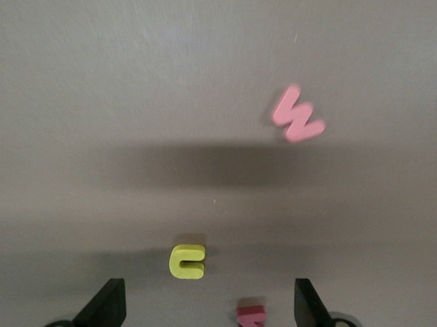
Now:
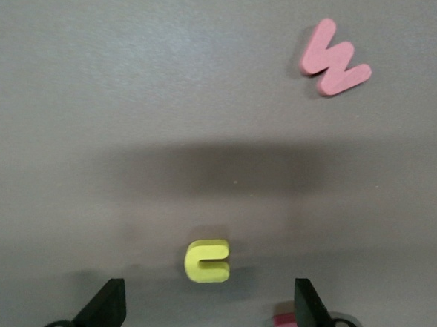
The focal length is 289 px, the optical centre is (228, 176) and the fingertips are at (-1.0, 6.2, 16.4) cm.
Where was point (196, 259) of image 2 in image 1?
[179, 260]
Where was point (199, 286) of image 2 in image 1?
[179, 281]
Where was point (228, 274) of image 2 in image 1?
[202, 273]
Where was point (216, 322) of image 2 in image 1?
[190, 311]
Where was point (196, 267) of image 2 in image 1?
[178, 266]
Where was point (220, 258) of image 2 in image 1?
[197, 260]
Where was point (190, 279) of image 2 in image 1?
[172, 274]
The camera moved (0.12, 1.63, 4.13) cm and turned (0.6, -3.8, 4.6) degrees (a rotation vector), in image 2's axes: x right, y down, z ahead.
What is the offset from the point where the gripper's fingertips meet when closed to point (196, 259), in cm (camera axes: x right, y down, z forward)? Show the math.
In image 1: (179, 260)
Lens distortion: small
Without the rotation = (179, 260) rotated by (-0.6, 3.8, -4.6) degrees = (205, 265)
Disparity in x = 205 - 196 = 9 px, too small to triangulate
Estimated depth ≈ 15.9 cm
Right of the camera = (x - centre x) × depth / focal length = (196 - 228) × 15.9 / 289 = -1.8 cm
Down from the camera = (y - centre y) × depth / focal length = (259 - 176) × 15.9 / 289 = 4.6 cm
From the fingertips = (right, down, depth) - fingertips = (-1.8, 4.6, 15.9) - (-1.0, 6.2, 16.4) = (-0.8, -1.6, -0.5) cm
Between the fingers? maybe
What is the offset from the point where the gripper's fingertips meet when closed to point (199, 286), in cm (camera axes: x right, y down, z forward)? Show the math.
In image 1: (179, 281)
Lens distortion: small
Without the rotation = (179, 281) rotated by (-0.6, 3.8, -4.6) degrees = (207, 286)
Disparity in x = 207 - 199 = 8 px, too small to triangulate
Estimated depth ≈ 17.0 cm
Right of the camera = (x - centre x) × depth / focal length = (199 - 228) × 17.0 / 289 = -1.7 cm
Down from the camera = (y - centre y) × depth / focal length = (286 - 176) × 17.0 / 289 = 6.5 cm
From the fingertips = (right, down, depth) - fingertips = (-1.7, 6.5, 17.0) - (-1.0, 6.2, 16.4) = (-0.7, 0.3, 0.6) cm
Between the fingers? maybe
